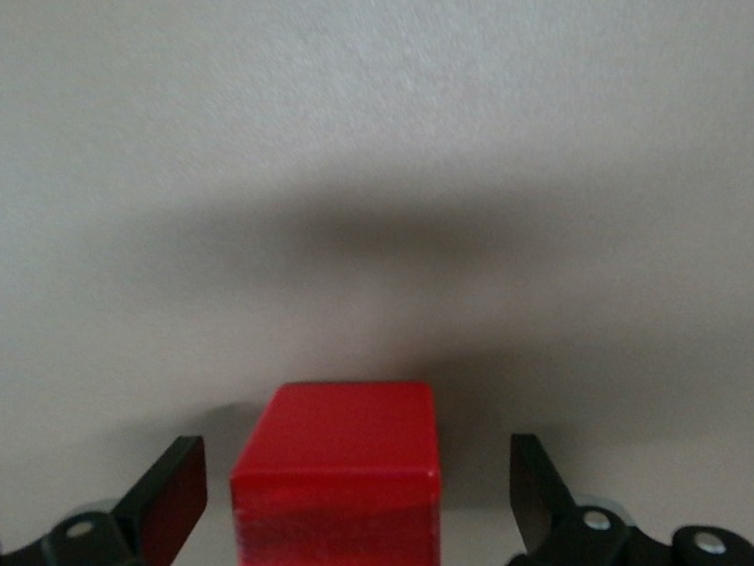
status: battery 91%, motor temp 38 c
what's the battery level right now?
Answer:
91%
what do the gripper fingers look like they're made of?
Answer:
they look like black plastic or dark-coated metal, with shiny metal screws or pins.
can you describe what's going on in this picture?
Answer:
a red block sits on a plain pale grey surface at the bottom of the view, with a black gripper finger on either side of it. the fingers are open and not touching the block. soft, blurry shadows fall across the surface behind it.
